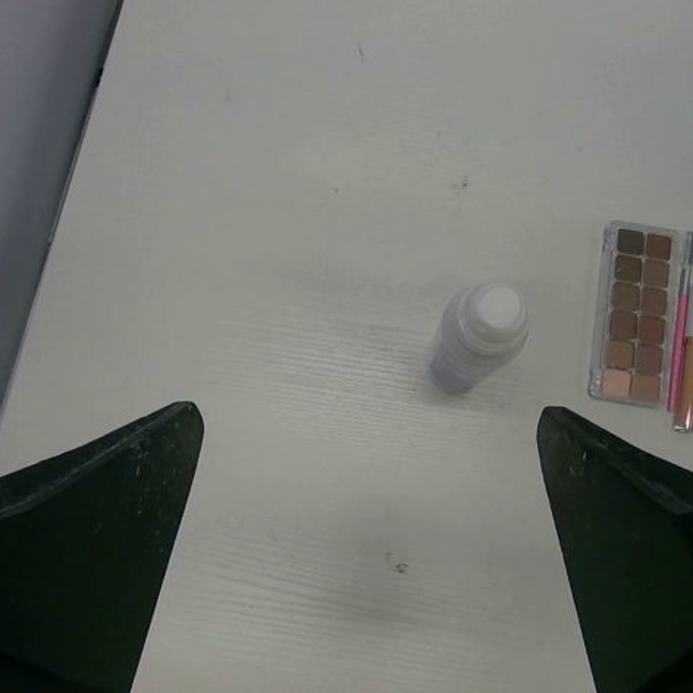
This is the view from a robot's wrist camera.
If a cord tied at the lens exactly reached the white bottle at [482, 332], would it be too short for the eyeshadow palette?
=> yes
Which way would a fan aimed from the white bottle at [482, 332] at the eyeshadow palette push the air, right or left as seen by the camera?
=> right
After mirroring the image horizontally, which of the two has the smaller x coordinate, the eyeshadow palette or the white bottle at [482, 332]?
=> the eyeshadow palette
If pixel size alone were used to judge real size, would that method underestimate or overestimate the white bottle at [482, 332] relative to the eyeshadow palette?
=> overestimate
